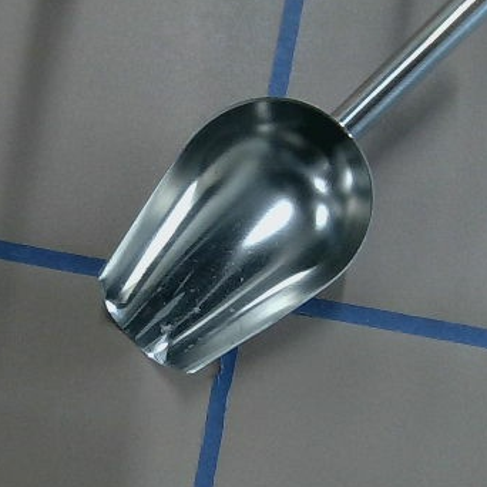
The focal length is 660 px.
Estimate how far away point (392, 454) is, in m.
0.345
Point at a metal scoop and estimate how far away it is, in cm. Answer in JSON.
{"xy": [255, 220], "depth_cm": 32.7}
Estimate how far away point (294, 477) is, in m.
0.346
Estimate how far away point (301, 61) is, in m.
0.356
